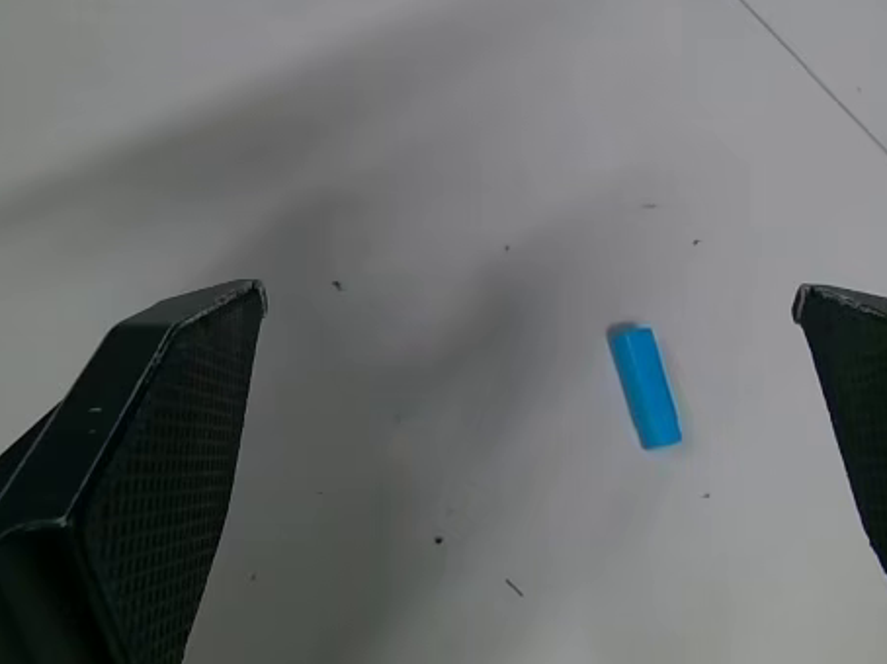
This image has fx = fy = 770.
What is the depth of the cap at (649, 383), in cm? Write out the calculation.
True span ≈ 1.3 cm
Endpoints: (621, 392), (668, 378)
Apparent span = √((668 - 621)² + (392 - 378)²) = 49 px
Depth = focal length × true span / apparent span = 770 × 1.3 / 49 = 20.4 cm
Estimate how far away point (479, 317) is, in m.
0.210
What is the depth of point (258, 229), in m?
0.203
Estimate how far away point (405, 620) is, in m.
0.163
